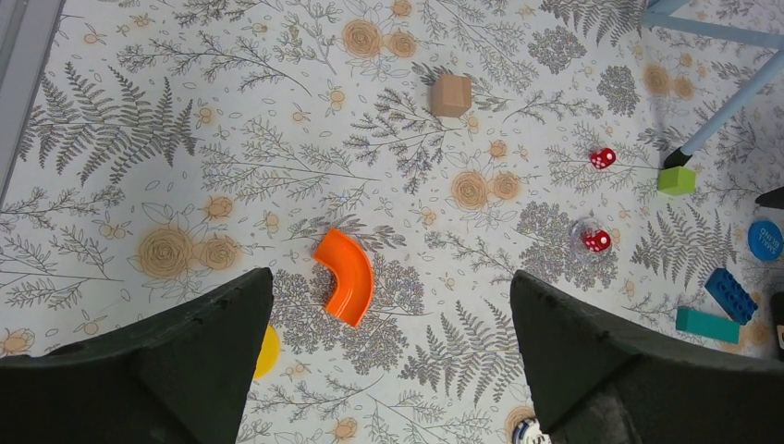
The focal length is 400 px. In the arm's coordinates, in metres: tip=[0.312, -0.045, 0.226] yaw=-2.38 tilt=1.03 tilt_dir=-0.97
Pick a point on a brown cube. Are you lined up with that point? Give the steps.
Brown cube: pixel (451, 94)
Going straight down, the gripper lands at: (329, 278)
Error right in the image: about 0.106 m
Error up in the image: about 0.170 m
Image right, in the arm's axes = (cos(yaw), sin(yaw)) = (cos(-2.38), sin(-2.38)) = (-0.724, -0.690)
Image up, in the arm's axes = (-sin(yaw), cos(yaw)) = (0.690, -0.724)
Move = error right * image right + error up * image up = 0.106 * (-0.724, -0.690) + 0.170 * (0.690, -0.724) = (0.041, -0.196) m
Target = tip + move = (0.312, -0.045) + (0.041, -0.196) = (0.353, -0.241) m
Length of the move = sqrt(0.041^2 + (-0.196)^2) = 0.200 m
Lined up (within 0.02 m)? 0.200 >= 0.02, so no
